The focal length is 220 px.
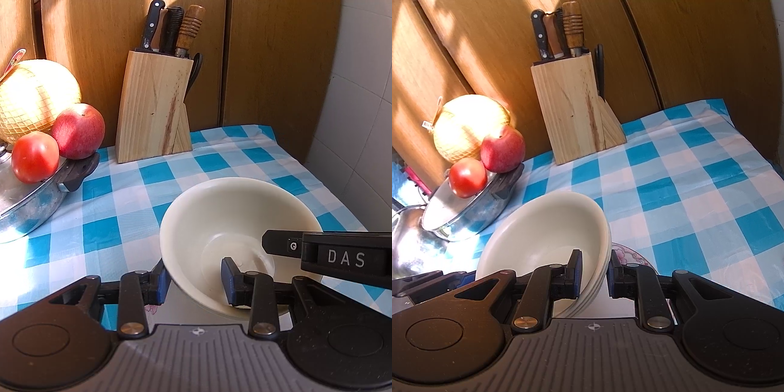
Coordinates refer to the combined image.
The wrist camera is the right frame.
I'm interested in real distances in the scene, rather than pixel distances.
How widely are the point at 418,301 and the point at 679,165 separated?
37.6cm

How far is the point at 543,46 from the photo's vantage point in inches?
13.53

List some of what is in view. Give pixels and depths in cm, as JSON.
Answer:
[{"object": "blue-and-white checked tablecloth", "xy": [699, 187], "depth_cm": 29.5}]

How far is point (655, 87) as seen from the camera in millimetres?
448

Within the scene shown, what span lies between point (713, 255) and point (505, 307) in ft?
0.746

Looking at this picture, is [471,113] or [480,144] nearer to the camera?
[471,113]

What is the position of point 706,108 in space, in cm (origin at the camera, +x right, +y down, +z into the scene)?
(26.6, -20.2, 43.3)

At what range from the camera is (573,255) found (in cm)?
12.2

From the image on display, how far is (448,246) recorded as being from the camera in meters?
0.451

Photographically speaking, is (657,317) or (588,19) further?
(588,19)

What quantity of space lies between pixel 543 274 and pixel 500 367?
0.172 feet

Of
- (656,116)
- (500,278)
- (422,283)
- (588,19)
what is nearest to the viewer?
(500,278)

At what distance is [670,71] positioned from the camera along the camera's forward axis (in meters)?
0.413

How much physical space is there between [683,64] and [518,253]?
0.480 meters

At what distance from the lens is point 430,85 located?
41.5 centimetres

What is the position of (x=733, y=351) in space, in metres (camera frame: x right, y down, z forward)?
(0.036, 0.038, 0.037)

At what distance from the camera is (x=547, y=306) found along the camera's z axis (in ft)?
0.217

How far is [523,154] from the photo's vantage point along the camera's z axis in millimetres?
395
